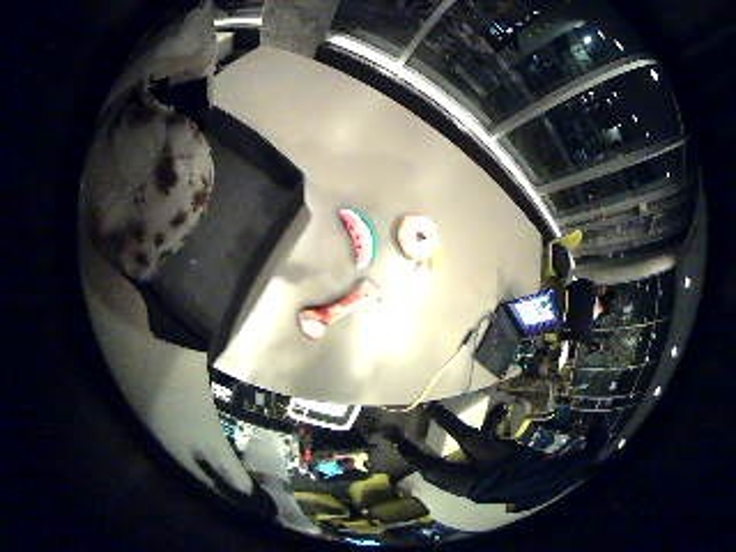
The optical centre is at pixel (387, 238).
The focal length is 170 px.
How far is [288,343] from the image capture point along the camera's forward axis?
11.59 inches

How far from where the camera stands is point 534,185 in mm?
2079

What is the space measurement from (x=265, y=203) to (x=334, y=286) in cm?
24.0

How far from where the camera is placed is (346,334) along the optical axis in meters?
0.354

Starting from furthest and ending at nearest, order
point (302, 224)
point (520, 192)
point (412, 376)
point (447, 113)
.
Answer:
point (520, 192) → point (447, 113) → point (412, 376) → point (302, 224)

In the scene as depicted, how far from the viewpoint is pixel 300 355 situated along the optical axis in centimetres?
29.8

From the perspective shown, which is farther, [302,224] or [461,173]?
[461,173]

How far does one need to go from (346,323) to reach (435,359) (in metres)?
0.314

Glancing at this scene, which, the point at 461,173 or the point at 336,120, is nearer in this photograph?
the point at 336,120

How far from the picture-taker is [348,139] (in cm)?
44.7

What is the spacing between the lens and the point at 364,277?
40.1 cm

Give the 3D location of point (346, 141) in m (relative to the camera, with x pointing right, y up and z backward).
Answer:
(-0.123, 0.246, -0.442)

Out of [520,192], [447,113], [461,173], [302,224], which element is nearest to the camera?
[302,224]

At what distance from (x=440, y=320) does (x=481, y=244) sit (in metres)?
0.327

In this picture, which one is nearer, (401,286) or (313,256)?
(313,256)

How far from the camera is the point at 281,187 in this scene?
346 mm

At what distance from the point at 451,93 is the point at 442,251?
1944mm

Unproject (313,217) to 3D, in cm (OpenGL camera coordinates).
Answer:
(-17.4, 2.8, -37.4)

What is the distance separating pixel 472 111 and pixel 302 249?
2.221 m

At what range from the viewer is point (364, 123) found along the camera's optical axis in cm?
48.0

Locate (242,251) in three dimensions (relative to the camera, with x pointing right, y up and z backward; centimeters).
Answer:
(-30.3, -4.6, -28.3)

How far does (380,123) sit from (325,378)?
0.732 meters

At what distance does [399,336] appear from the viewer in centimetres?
40.6
